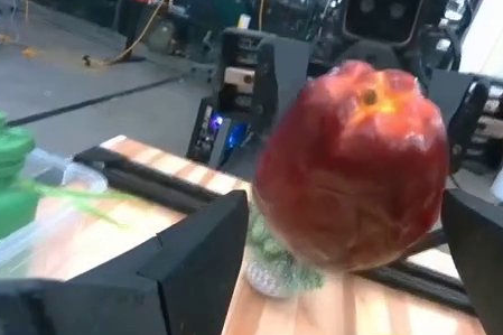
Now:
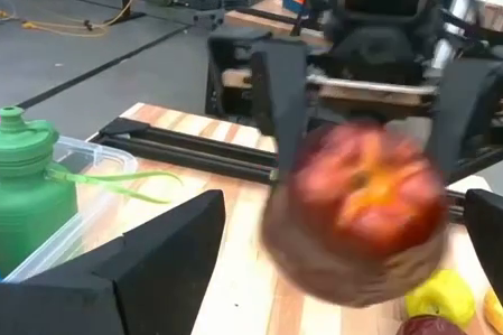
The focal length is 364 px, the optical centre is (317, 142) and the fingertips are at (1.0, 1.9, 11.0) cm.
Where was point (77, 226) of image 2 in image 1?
[27, 237]
